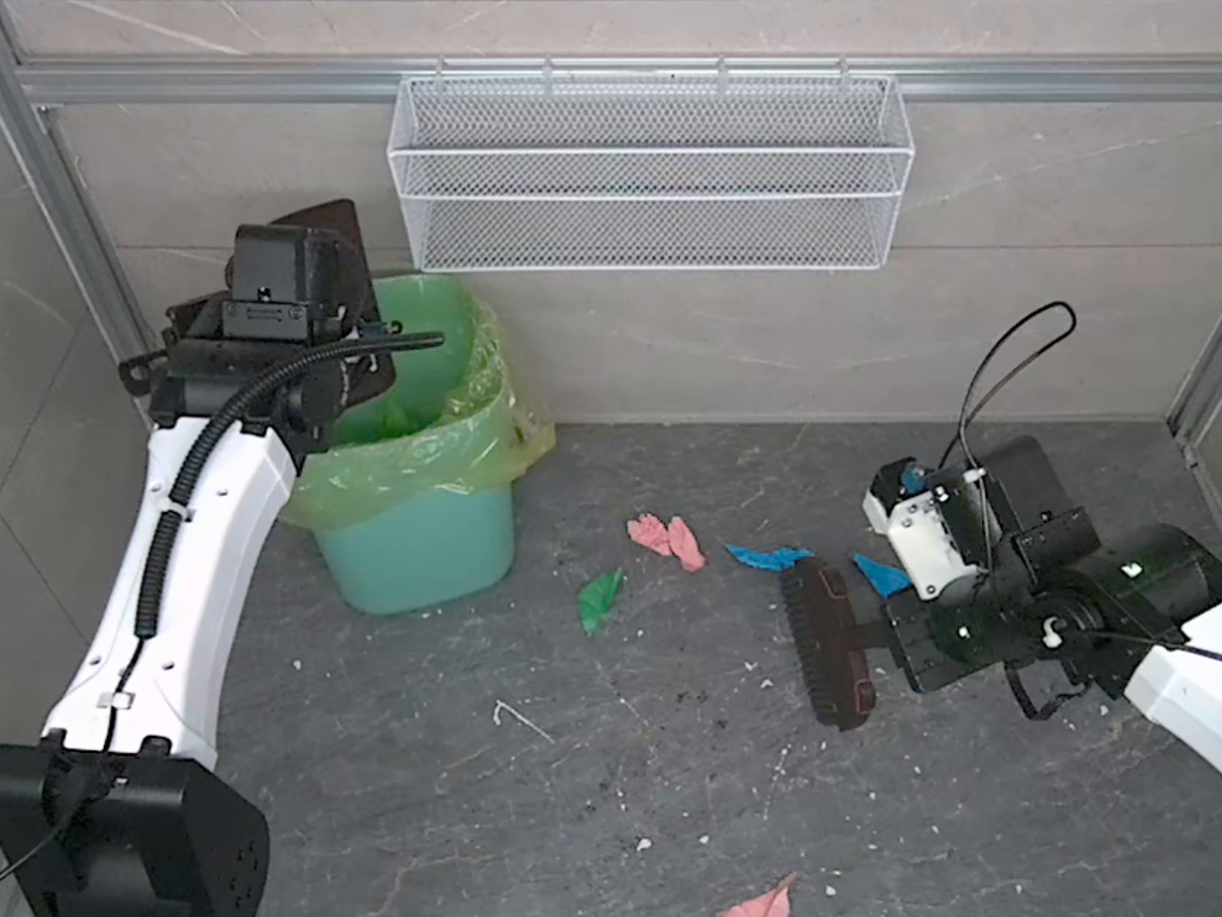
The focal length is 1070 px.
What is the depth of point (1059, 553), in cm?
58.8
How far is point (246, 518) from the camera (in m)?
0.545
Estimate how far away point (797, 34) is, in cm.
92.1
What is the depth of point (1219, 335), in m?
1.168
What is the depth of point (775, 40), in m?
0.923
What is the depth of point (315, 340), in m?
0.638
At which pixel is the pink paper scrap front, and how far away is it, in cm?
(763, 914), 87.5 cm
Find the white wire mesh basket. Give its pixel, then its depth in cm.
(481, 190), 95.5 cm
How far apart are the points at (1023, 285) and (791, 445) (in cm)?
29.7
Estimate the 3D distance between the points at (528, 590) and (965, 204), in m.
0.580
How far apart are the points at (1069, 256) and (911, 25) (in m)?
0.317
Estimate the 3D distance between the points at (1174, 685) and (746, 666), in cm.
55.0
